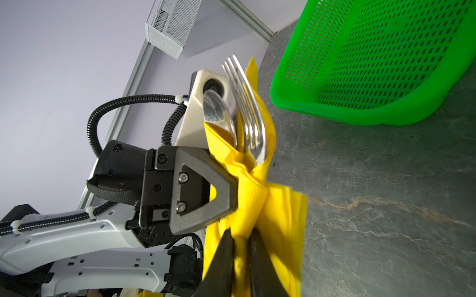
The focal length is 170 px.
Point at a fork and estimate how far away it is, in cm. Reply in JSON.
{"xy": [250, 112], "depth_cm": 8.8}
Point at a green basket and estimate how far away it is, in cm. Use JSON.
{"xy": [375, 59], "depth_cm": 28.0}
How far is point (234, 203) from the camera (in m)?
0.09
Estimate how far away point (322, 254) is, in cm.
25.4
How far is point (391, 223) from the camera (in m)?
0.20
